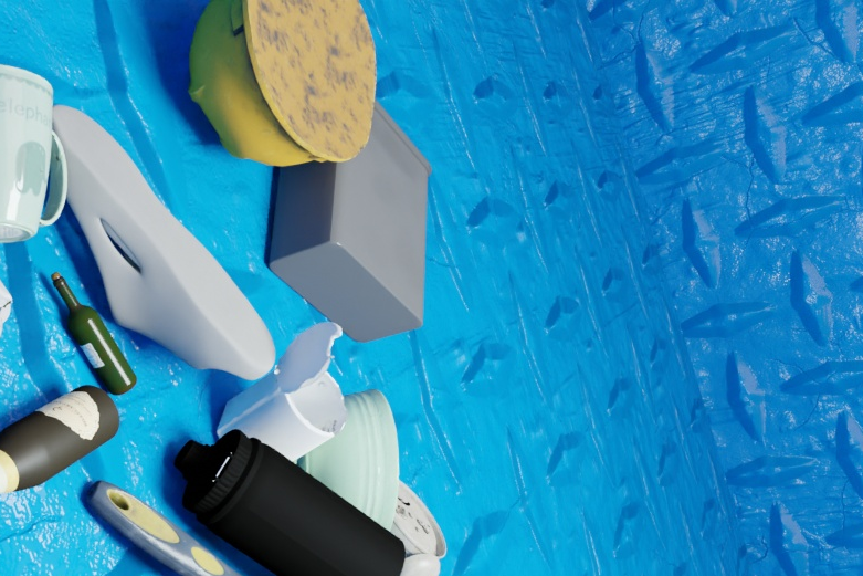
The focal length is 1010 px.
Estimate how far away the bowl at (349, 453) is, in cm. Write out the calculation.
Opposite edges: (298, 460), (392, 529)
Physical size ≈ 11.0 cm
Size in the image = √((392 - 298)² + (529 - 460)²) = 117 px
Depth = focal length · physical size / size in the image = 1010 · 11.0 / 117 = 95.0 cm
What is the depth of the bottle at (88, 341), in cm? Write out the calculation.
Opposite edges: (52, 273), (125, 393)
Physical size ≈ 10.8 cm
Size in the image = √((125 - 52)² + (393 - 273)²) = 140 px
Depth = focal length · physical size / size in the image = 1010 · 10.8 / 140 = 77.9 cm
